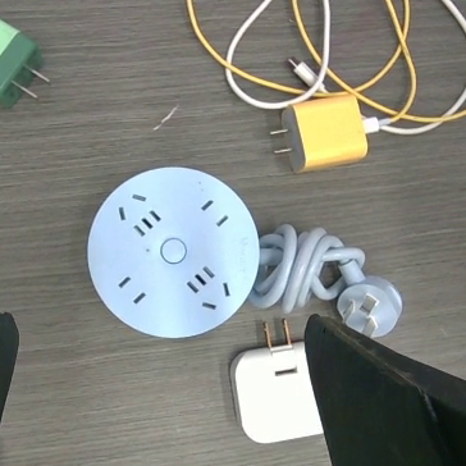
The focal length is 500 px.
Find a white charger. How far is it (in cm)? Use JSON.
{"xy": [277, 409], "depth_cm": 30.7}
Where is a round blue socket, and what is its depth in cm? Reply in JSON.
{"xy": [174, 236], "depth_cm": 29.2}
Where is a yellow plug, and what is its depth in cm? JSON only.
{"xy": [325, 131], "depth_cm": 31.0}
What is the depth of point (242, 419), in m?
0.304
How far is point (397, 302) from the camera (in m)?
0.305
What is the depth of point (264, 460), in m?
0.320
